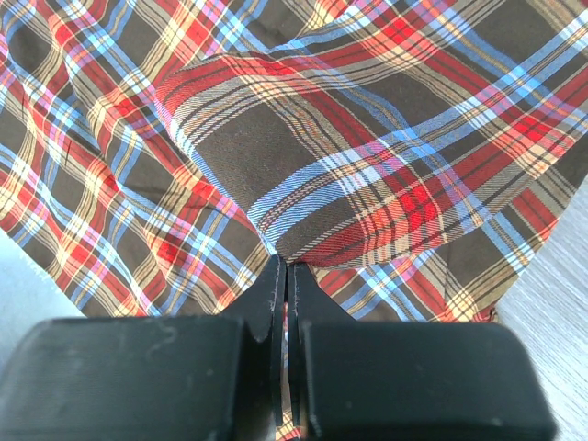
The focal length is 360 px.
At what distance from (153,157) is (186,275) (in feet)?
0.441

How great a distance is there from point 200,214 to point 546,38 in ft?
1.129

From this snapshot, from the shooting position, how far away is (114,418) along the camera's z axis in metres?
0.029

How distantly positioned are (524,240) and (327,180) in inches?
9.36

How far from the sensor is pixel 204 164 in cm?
15.8

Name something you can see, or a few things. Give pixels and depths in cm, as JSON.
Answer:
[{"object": "cloth", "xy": [303, 156], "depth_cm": 15.6}]

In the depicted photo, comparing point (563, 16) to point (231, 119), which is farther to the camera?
point (563, 16)

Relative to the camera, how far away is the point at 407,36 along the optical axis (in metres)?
0.276

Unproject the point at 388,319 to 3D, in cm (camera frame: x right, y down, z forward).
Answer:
(8.9, 9.5, 34.4)

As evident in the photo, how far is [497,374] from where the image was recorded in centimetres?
3.2

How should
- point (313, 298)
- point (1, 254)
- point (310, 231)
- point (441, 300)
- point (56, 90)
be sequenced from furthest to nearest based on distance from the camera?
point (1, 254) → point (56, 90) → point (441, 300) → point (310, 231) → point (313, 298)

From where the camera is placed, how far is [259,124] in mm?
161

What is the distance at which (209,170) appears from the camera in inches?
6.16

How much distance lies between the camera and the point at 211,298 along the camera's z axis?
0.396 m

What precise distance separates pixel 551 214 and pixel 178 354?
0.348m

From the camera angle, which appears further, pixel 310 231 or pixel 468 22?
pixel 468 22

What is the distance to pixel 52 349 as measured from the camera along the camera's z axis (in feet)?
0.108

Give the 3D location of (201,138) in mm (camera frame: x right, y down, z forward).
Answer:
(-41, -36, 159)
